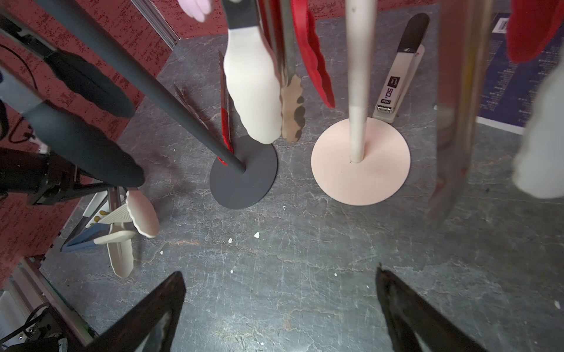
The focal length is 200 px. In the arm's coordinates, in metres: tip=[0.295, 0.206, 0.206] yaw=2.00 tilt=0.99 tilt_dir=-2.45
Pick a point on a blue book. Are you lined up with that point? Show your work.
Blue book: pixel (512, 82)
Going straight down, the gripper lands at: (333, 283)
Error right in the picture ≈ 0.262 m
Error up in the picture ≈ 0.227 m
Picture right, in the arm's axes = (cos(yaw), sin(yaw)) = (cos(2.00), sin(2.00)) = (-0.416, 0.909)
Picture up, in the arm's axes = (-sin(yaw), cos(yaw)) = (-0.909, -0.416)
Move = error right × picture right + error up × picture up = 0.262 × (-0.416, 0.909) + 0.227 × (-0.909, -0.416) = (-0.315, 0.144) m
New position = tip + move = (0.295, 0.206) + (-0.315, 0.144) = (-0.020, 0.350) m
Length of the move = √((-0.315)² + 0.144²) = 0.346 m
Lined up (within 0.02 m)? 0.346 ≥ 0.02, so no
